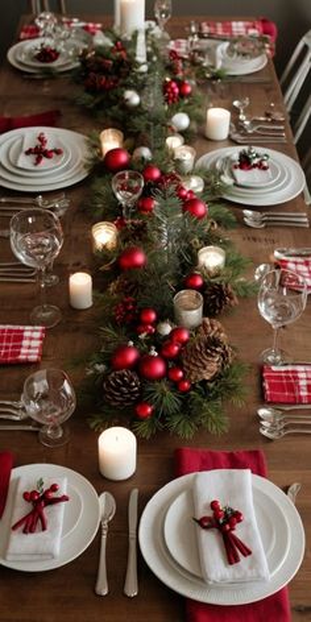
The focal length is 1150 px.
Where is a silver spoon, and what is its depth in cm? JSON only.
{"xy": [104, 522], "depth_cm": 186.1}
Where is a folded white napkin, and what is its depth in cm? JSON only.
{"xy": [244, 530], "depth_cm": 180.9}
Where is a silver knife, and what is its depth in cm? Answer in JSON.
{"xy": [132, 547], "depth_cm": 182.4}
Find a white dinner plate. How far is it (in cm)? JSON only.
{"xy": [227, 591], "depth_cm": 174.2}
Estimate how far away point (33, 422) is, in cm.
204.3
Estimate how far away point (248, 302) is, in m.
2.338
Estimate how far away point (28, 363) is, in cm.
216.9
